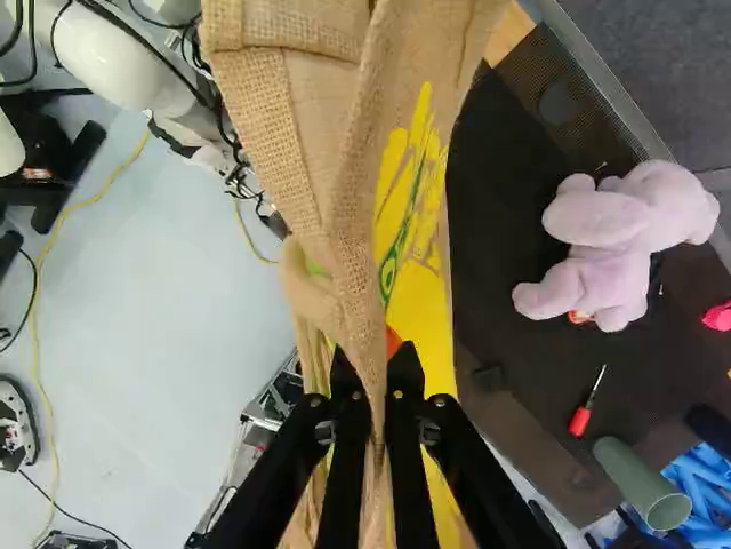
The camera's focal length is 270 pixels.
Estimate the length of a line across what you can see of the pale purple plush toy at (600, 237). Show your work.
Actual size: about 19.2 cm
Edge pixels: (554, 199), (648, 278)
Size in pixels = sqrt((648 - 554)^2 + (278 - 199)^2) = 123 px
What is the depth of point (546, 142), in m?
0.52
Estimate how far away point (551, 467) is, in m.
0.67
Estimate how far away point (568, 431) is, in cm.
64.3
